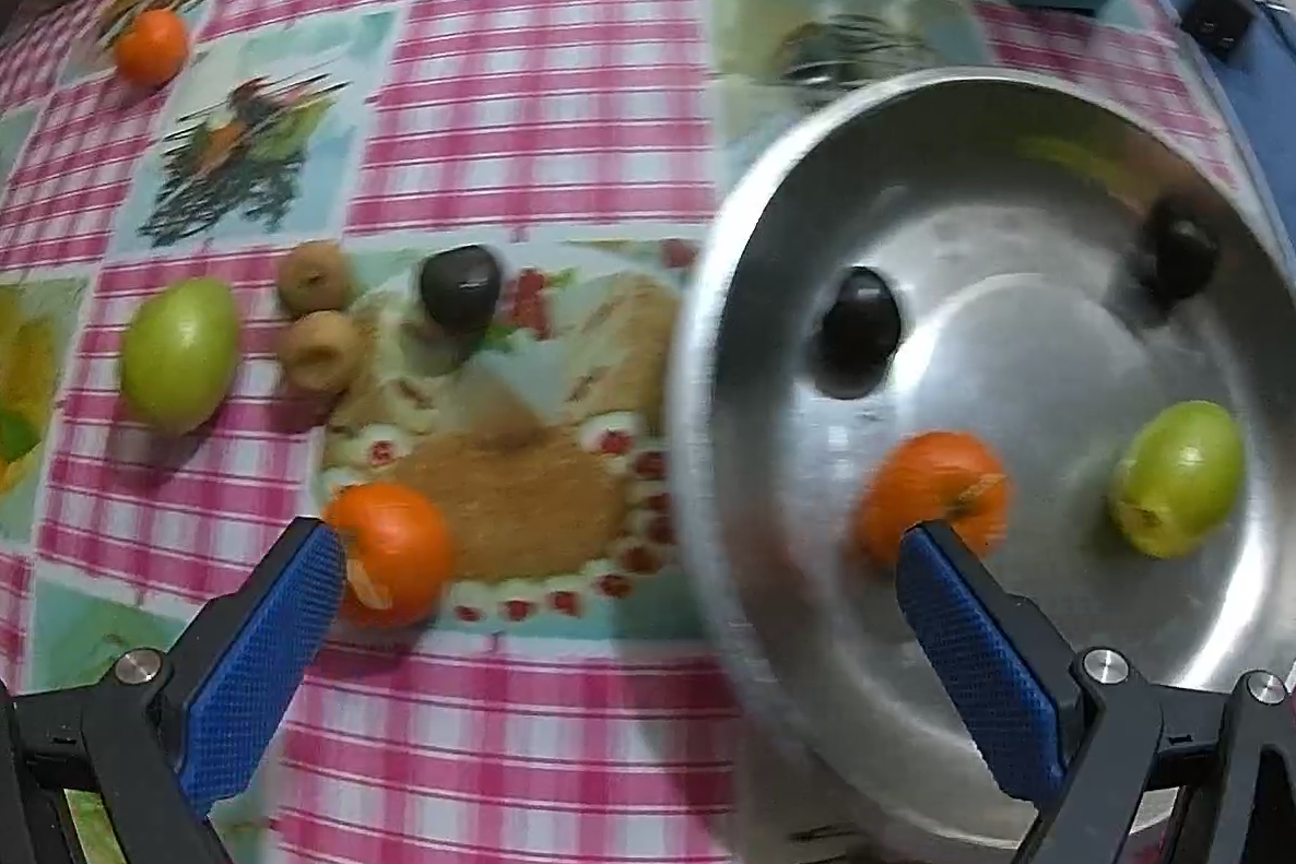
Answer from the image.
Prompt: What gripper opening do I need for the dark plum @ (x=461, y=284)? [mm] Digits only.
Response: 24

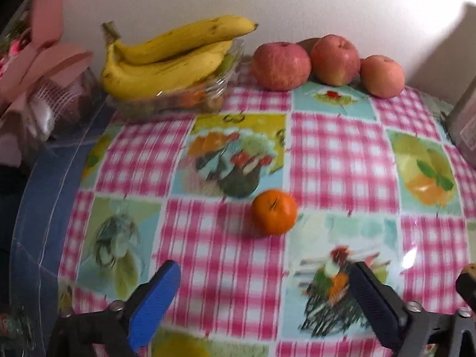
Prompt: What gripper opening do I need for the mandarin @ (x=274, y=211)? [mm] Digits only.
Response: 38

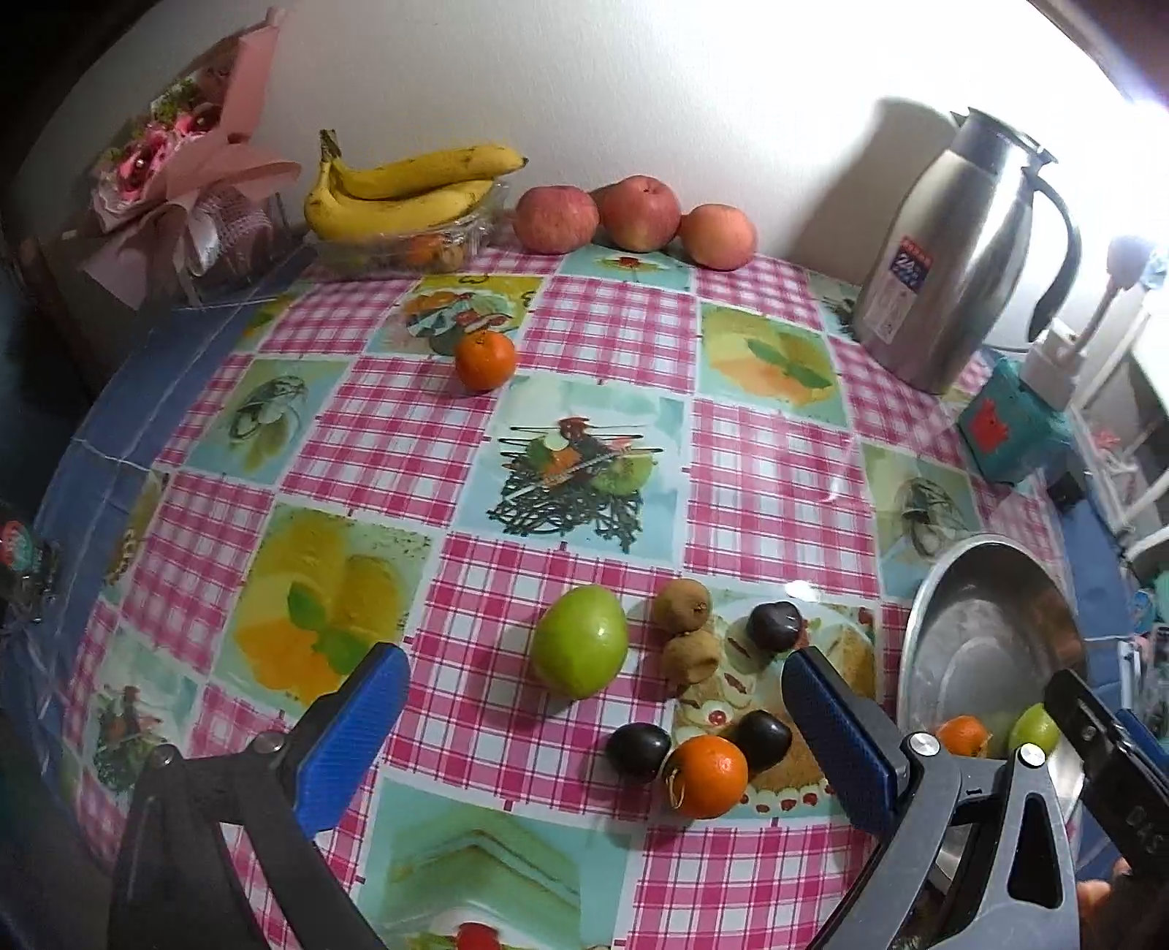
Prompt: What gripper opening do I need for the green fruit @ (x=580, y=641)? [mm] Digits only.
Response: 46

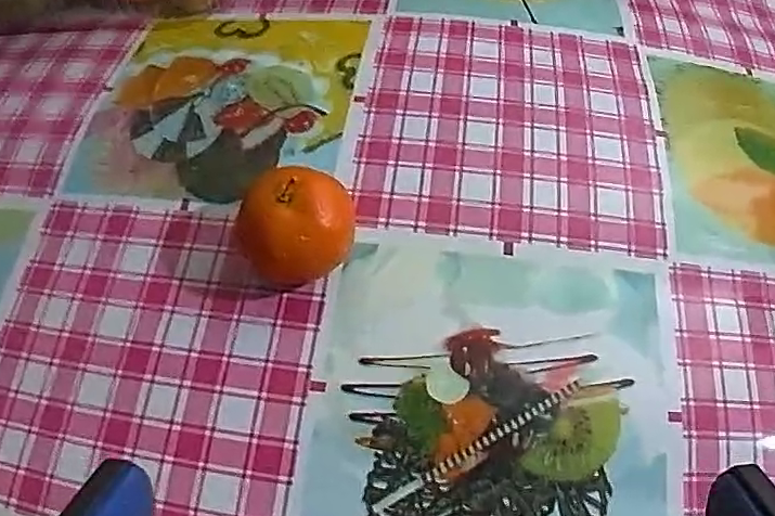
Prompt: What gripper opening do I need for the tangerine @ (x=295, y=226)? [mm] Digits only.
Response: 39

